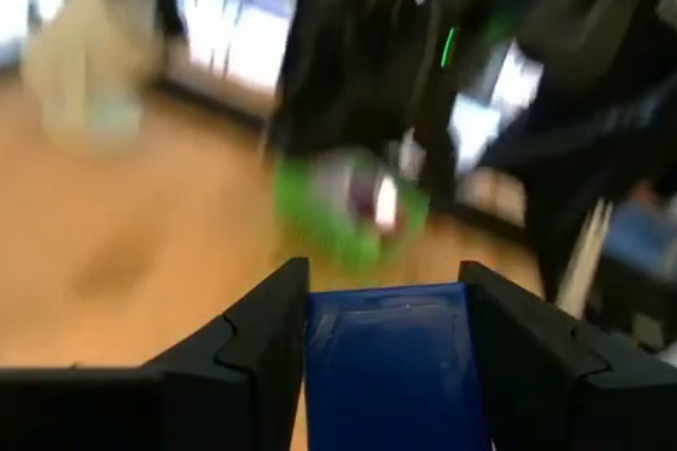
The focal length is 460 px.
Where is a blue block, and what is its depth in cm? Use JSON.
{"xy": [394, 393], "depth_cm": 7.9}
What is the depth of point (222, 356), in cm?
6.2
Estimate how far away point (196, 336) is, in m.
0.068
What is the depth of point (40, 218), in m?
0.420
